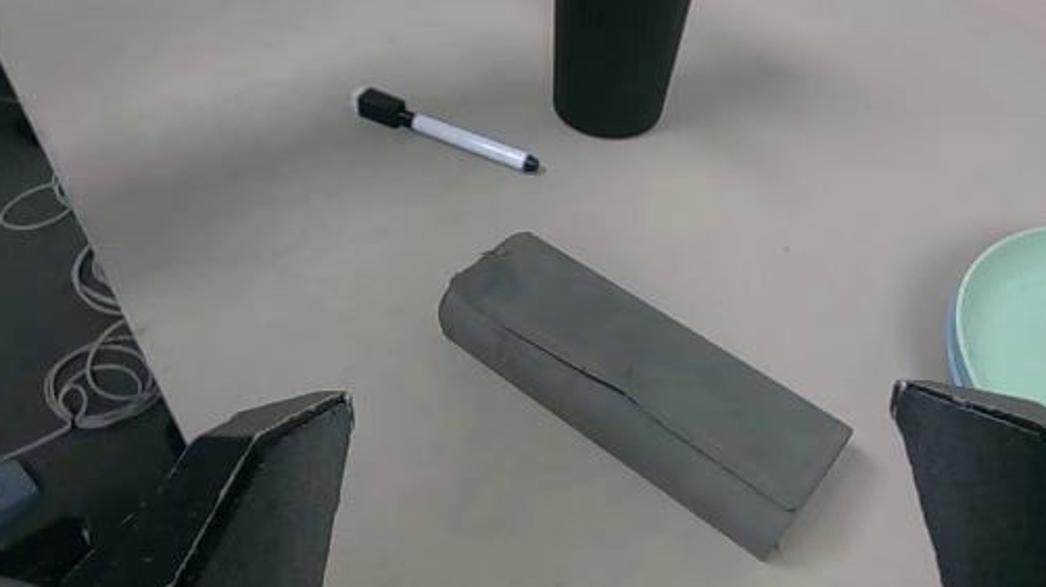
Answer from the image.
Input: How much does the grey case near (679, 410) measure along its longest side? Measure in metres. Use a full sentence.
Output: Based on the photo, the length of the grey case near (679, 410) is estimated at 0.143 m.
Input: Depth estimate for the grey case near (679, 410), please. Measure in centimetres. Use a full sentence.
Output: From the viewpoint of this photo, the grey case near (679, 410) is 27.0 cm away.
